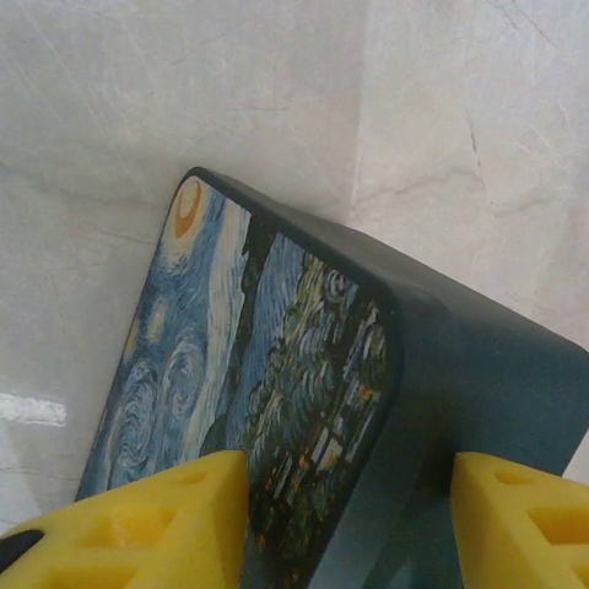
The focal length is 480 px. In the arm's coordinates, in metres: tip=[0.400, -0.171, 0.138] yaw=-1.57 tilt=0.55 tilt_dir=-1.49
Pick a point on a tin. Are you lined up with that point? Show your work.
Tin: pixel (476, 382)
Spot straight below the gripper: (350, 478)
Offset right in the picture ≈ 0.022 m
Offset up in the picture ≈ 0.019 m
Picture right, in the arm's axes = (cos(yaw), sin(yaw)) = (cos(-1.57), sin(-1.57)) = (0.001, -1.000)
Picture up, in the arm's axes = (-sin(yaw), cos(yaw)) = (1.000, 0.001)
Move = offset right × picture right + offset up × picture up = 0.022 × (0.001, -1.000) + 0.019 × (1.000, 0.001) = (0.019, -0.022) m
Target = tip + move = (0.400, -0.171) + (0.019, -0.022) = (0.419, -0.193) m
Length of the move = √(0.019² + (-0.022)²) = 0.029 m
Lined up (within 0.02 m)? 0.029 ≥ 0.02, so no
